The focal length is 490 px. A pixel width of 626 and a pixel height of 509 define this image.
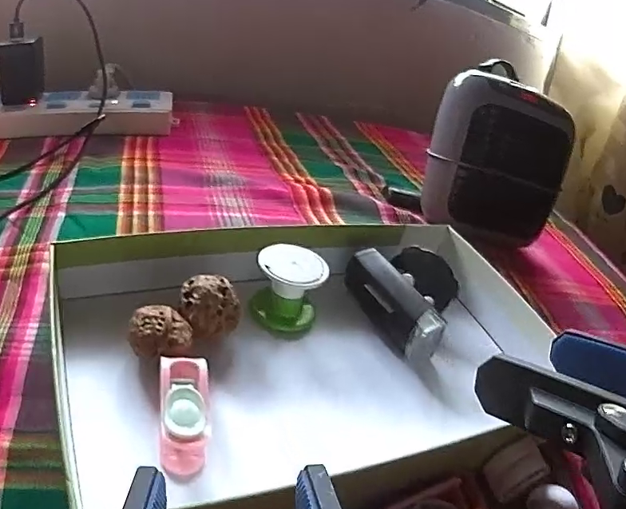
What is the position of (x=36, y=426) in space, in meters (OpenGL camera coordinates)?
(-0.109, -0.065, -0.163)

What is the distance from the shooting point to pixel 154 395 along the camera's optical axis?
0.624 feet

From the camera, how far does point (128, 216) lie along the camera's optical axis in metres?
0.31

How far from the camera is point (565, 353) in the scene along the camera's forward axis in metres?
0.17

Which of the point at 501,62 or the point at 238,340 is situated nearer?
the point at 238,340

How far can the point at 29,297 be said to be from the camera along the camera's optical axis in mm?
223

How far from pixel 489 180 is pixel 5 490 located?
364 millimetres

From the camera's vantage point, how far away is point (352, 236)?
28.7cm

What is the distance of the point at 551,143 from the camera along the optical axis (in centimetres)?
35.0

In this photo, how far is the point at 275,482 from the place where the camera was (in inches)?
6.69

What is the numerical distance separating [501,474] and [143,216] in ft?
0.85

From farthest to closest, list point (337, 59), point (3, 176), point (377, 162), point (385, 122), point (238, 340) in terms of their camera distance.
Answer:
1. point (385, 122)
2. point (337, 59)
3. point (377, 162)
4. point (3, 176)
5. point (238, 340)

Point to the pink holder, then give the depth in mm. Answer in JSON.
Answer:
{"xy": [184, 415], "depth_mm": 159}

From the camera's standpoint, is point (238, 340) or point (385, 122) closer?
point (238, 340)

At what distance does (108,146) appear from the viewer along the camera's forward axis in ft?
1.31

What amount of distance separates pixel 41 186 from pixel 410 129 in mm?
529

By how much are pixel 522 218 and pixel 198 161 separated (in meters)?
0.27

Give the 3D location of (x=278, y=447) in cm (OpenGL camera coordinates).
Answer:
(-1.3, -7.6, -18.4)
